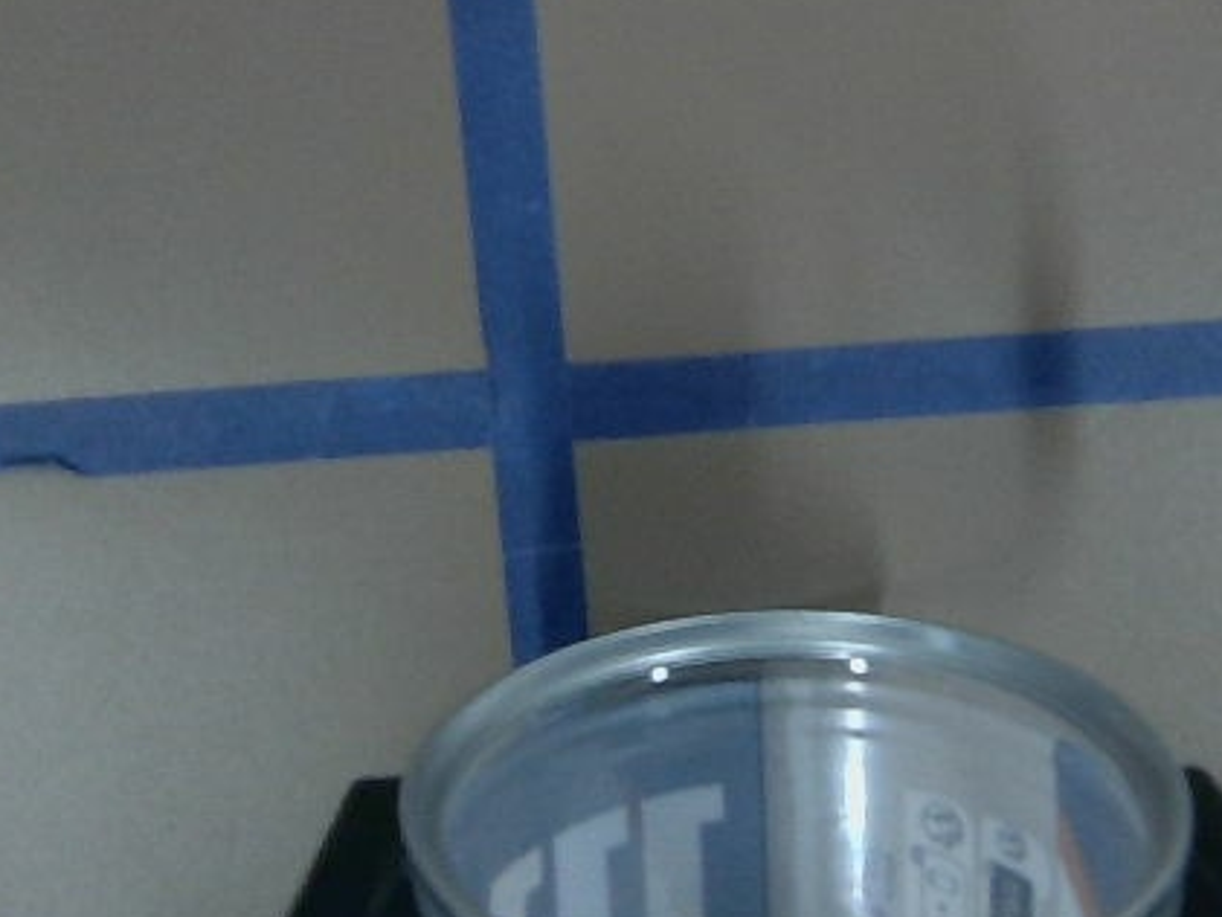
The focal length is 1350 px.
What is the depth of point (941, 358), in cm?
17.5
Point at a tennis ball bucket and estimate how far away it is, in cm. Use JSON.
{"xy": [753, 816], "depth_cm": 16.0}
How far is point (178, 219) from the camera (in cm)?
16.6
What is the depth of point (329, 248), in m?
0.168
